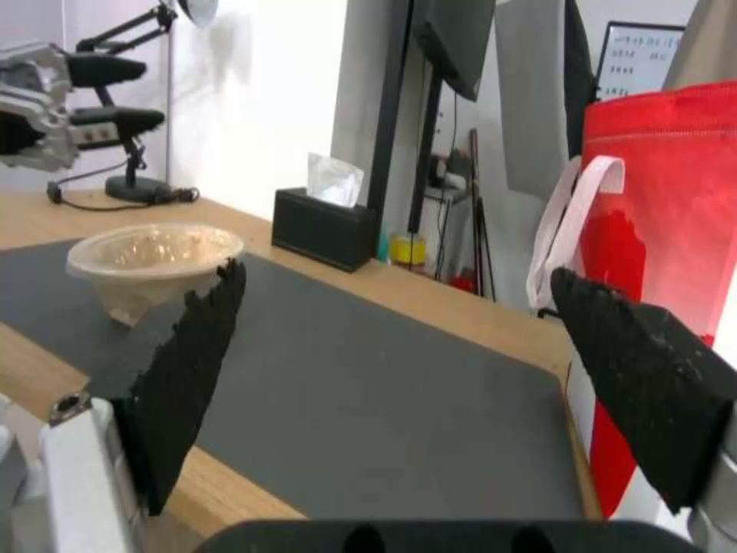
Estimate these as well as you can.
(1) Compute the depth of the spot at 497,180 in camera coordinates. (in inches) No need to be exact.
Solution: It's 117 inches away.
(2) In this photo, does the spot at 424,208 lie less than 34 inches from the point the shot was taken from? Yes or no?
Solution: No.
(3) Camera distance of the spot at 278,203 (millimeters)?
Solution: Roughly 824 millimeters from the viewpoint.
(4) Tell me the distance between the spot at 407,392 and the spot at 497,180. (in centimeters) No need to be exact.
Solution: The distance is about 277 centimeters.
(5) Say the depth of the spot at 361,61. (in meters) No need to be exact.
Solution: Around 0.98 meters.
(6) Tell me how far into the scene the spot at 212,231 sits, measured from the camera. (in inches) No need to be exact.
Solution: About 22 inches from the camera.
